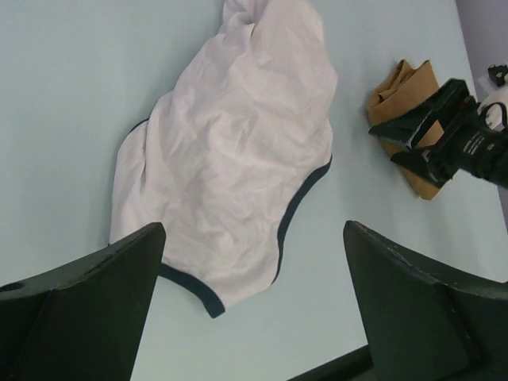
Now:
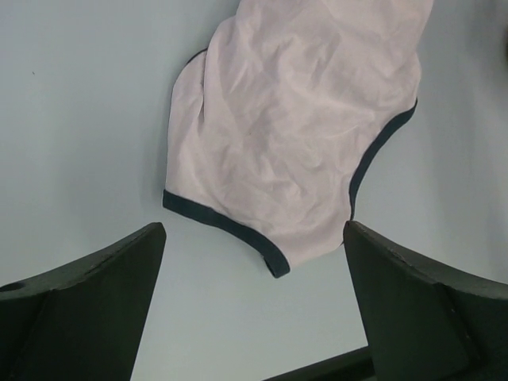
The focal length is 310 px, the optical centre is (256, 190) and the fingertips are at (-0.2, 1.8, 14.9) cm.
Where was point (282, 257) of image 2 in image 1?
[217, 298]
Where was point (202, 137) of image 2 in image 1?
[144, 196]
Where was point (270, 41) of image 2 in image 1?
[202, 116]
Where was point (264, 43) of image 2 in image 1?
[197, 117]
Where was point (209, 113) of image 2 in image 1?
[150, 174]
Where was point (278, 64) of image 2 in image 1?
[208, 135]
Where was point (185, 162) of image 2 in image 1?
[128, 219]
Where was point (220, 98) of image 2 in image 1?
[160, 160]
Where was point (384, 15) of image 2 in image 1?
[296, 95]
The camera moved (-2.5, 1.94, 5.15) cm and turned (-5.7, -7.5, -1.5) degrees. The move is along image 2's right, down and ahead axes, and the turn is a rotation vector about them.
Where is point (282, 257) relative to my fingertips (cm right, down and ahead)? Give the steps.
In image 1: (217, 298)
Lens distortion: small
Without the rotation = (217, 298) rotated by (5.7, 7.5, 1.5) degrees = (256, 263)
Shift in x = 256 - 282 = -26 px
Pixels from centre = 256 - 256 = 0 px
Depth = (focal length * move right - pixels from centre * move ahead) / shift = (310 * (-2.5) - 0 * 5.15) / (-26) = (-775 - 0) / (-26) = -775 / (-26) = 29.8 cm
Right of the camera = (x - centre x) * depth / focal length = (282 - 256) * 29.8 / 310 = 2.5 cm
Down from the camera = (y - centre y) * depth / focal length = (257 - 190) * 29.8 / 310 = 6.4 cm
From the fingertips = (right, down, depth) - fingertips = (2.5, 6.4, 29.8) - (-0.2, 1.8, 14.9) = (2.7, 4.6, 14.9) cm
Is that point where the fingertips would close? no
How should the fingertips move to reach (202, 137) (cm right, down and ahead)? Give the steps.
In image 1: (144, 196)
Lens distortion: small
Without the rotation = (144, 196) rotated by (5.7, 7.5, 1.5) degrees = (188, 163)
Shift in y = 163 - 137 = 26 px
Pixels from centre = 163 - 190 = -27 px
Depth = (focal length * move down - pixels from centre * move ahead) / shift = (310 * 1.94 - (-27) * 5.15) / 26 = (601.4 - (-139.05)) / 26 = 740.45 / 26 = 28.5 cm
Right of the camera = (x - centre x) * depth / focal length = (202 - 256) * 28.5 / 310 = -5.0 cm
Down from the camera = (y - centre y) * depth / focal length = (137 - 190) * 28.5 / 310 = -4.9 cm
From the fingertips = (right, down, depth) - fingertips = (-5.0, -4.9, 28.5) - (-0.2, 1.8, 14.9) = (-4.8, -6.7, 13.6) cm
Is that point where the fingertips would close? no
